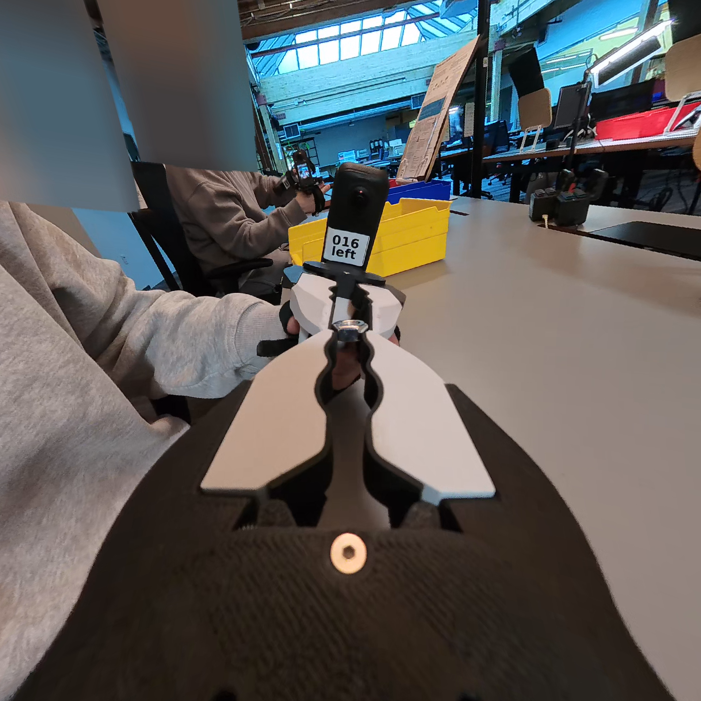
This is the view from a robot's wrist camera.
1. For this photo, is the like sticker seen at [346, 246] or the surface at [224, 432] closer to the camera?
The surface at [224, 432].
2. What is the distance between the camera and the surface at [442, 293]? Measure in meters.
0.463 m.
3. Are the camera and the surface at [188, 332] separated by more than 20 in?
No.
